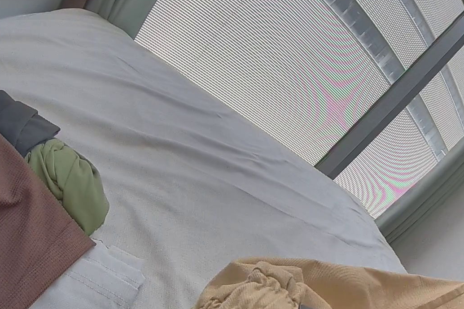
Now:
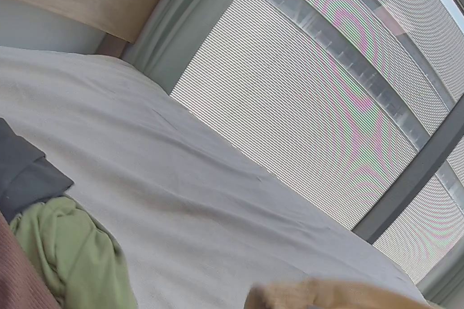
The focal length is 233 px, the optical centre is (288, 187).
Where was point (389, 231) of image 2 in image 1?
[352, 165]
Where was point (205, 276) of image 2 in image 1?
[160, 190]
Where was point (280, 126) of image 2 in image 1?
[245, 63]
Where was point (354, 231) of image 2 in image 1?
[317, 166]
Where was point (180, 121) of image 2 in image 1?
[145, 64]
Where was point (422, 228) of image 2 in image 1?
[383, 166]
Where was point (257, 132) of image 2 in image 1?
[223, 70]
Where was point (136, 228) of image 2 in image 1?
[107, 157]
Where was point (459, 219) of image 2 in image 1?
[424, 157]
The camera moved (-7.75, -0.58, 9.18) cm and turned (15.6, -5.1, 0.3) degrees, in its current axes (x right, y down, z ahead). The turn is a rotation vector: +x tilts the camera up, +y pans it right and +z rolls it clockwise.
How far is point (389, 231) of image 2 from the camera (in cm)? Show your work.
In image 1: (352, 165)
Lens distortion: too large to triangulate
Estimated depth ≈ 141.4 cm
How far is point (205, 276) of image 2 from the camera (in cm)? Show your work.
In image 1: (160, 190)
Lens distortion: too large to triangulate
Estimated depth ≈ 26.6 cm
